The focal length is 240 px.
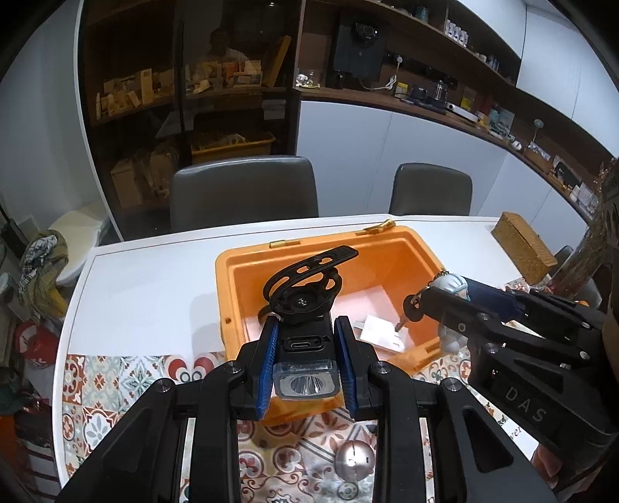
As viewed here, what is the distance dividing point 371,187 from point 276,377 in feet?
3.60

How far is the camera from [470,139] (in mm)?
978

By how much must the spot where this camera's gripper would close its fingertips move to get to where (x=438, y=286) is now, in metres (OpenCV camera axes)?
(0.083, -0.020, 0.003)

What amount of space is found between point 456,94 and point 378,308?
1.79 m

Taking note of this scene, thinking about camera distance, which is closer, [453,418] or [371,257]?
[453,418]

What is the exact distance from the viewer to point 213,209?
0.55 meters

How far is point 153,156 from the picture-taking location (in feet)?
2.63

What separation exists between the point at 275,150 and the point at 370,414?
105.0 centimetres

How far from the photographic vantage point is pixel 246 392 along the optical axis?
0.237 feet

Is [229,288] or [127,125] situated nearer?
[229,288]

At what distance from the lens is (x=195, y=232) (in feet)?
1.65

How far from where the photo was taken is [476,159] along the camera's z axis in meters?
1.10

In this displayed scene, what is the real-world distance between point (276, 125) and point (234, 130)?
245 mm

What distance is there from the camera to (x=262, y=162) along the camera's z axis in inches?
21.29

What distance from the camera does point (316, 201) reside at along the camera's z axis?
621 mm

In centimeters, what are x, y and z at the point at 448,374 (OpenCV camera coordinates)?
(25.0, 19.5, 33.1)

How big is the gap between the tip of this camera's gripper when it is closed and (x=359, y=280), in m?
0.28

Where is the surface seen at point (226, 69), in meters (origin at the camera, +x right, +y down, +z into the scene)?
(-0.336, -0.813, 0.712)

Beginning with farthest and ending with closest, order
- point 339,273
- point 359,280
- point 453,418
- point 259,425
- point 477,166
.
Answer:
point 477,166 → point 359,280 → point 339,273 → point 259,425 → point 453,418

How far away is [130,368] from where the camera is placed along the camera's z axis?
0.28 m

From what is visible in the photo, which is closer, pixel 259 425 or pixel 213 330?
pixel 259 425

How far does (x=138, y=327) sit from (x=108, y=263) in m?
0.22

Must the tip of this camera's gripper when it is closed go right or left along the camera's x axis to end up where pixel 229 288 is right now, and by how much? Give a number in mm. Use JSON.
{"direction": "left", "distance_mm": 82}

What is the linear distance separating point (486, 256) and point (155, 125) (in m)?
1.81

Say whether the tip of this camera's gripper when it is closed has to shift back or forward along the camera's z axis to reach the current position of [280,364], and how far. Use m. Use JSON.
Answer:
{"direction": "back", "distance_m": 0.030}

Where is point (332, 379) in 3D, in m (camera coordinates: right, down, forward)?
(0.011, 0.051, 0.095)

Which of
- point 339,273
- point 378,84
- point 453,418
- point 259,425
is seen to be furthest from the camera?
point 378,84
